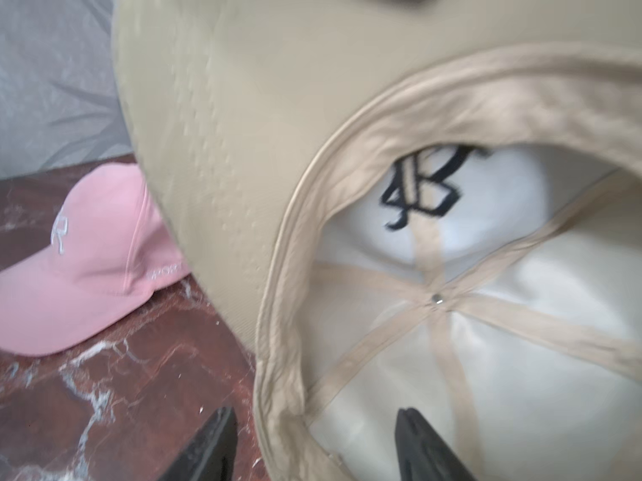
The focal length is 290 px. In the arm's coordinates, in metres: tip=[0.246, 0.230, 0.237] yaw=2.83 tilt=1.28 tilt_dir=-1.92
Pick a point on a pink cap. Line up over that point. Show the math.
Pink cap: at (84, 263)
Going straight down, the gripper lands: below the image
Gap right in the image: about -0.241 m
Gap up in the image: about 0.190 m
Image right, in the arm's axes = (cos(yaw), sin(yaw)) = (cos(2.83), sin(2.83)) = (-0.952, 0.307)
Image up, in the arm's axes = (-sin(yaw), cos(yaw)) = (-0.307, -0.952)
Move = gap right * image right + gap up * image up = -0.241 * (-0.952, 0.307) + 0.190 * (-0.307, -0.952) = (0.171, -0.255) m
Goal = tip + move = (0.246, 0.230) + (0.171, -0.255) = (0.417, -0.025) m
Length of the move = sqrt(0.171^2 + (-0.255)^2) = 0.307 m
Already lined up (within 0.02 m)? 0.307 >= 0.02, so no
